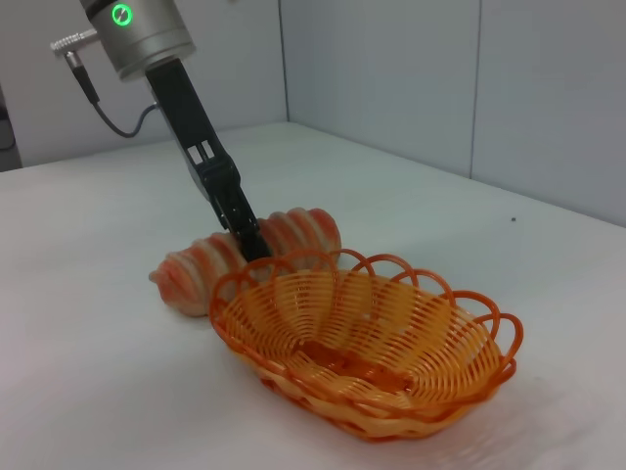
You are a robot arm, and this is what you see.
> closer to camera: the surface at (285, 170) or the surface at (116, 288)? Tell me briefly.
It looks like the surface at (116, 288) is nearer.
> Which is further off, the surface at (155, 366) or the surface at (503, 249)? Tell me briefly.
The surface at (503, 249).
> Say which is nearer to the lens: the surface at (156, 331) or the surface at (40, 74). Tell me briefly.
The surface at (156, 331).
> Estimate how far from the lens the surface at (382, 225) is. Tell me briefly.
Roughly 551 millimeters from the viewpoint.
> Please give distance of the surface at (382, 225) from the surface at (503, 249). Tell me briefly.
113 millimeters
